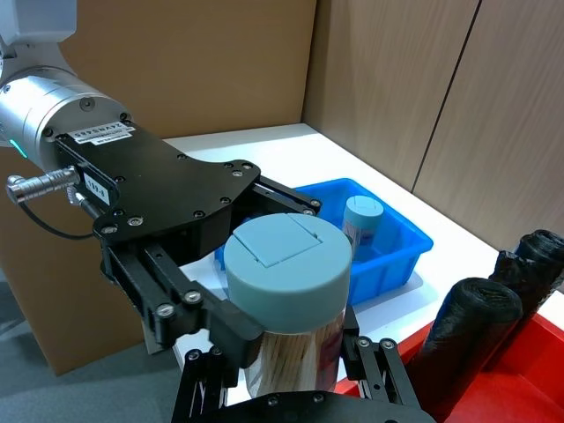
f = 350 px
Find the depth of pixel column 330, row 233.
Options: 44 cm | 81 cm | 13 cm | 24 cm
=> 13 cm
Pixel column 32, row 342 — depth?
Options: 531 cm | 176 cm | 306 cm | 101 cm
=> 101 cm
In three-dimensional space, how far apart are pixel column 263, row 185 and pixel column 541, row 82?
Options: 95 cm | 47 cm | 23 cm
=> 47 cm
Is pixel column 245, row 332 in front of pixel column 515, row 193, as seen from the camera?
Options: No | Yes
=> Yes
